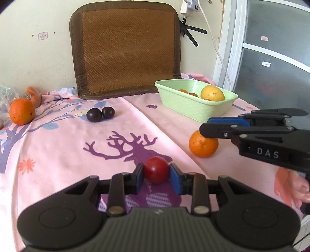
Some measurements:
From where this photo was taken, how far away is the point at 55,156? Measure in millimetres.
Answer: Estimated at 165 mm.
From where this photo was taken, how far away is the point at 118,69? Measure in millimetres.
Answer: Estimated at 432 mm.
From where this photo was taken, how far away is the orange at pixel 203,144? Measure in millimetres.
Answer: Estimated at 183 mm.
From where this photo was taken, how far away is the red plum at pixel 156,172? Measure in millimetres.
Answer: Estimated at 141 mm.
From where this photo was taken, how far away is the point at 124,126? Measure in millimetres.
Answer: Estimated at 250 mm.
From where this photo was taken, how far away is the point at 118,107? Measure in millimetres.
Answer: Estimated at 318 mm.
